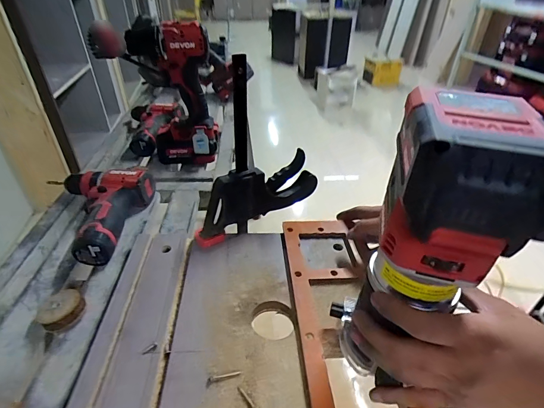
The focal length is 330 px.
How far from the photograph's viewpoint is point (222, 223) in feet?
1.55

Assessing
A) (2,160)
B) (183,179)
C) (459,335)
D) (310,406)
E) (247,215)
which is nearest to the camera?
(459,335)

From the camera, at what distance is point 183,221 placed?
0.54 meters

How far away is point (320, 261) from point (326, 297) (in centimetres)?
5.9

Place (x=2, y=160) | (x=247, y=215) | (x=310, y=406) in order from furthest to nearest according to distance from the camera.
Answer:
(x=2, y=160), (x=247, y=215), (x=310, y=406)

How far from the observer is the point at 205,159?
67.6 cm

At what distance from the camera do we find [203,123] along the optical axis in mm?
644

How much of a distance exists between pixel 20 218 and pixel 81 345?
174.8cm

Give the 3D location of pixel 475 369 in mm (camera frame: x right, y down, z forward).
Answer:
(143, 116, 233)

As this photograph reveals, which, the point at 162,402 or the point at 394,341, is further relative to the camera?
the point at 162,402

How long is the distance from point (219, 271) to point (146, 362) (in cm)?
13.6

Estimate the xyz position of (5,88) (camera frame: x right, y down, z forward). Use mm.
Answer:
(-1072, -464, 1335)

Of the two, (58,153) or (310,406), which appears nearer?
(310,406)

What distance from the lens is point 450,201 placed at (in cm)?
17.2

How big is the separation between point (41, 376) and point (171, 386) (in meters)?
0.14

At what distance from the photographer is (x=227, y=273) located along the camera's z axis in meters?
0.43

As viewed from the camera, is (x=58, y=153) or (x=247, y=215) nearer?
(x=247, y=215)

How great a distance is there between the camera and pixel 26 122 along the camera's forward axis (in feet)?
4.75

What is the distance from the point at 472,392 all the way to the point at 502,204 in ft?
0.52

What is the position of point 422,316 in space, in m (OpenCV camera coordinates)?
(0.110, 0.082, 0.241)

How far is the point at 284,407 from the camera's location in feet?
0.98

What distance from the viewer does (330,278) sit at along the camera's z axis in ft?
1.37

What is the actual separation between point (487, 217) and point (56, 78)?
2.16 meters
